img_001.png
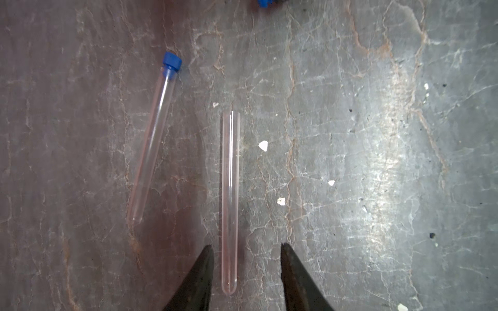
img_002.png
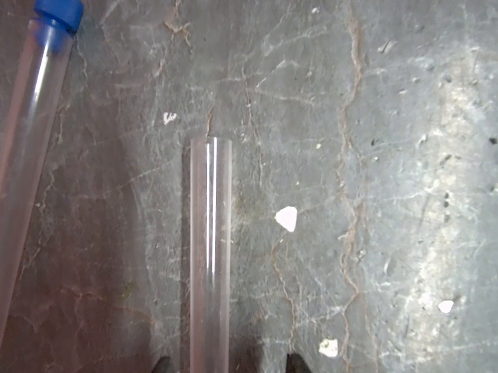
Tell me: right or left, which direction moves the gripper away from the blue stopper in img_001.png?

right

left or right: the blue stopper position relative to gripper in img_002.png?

left

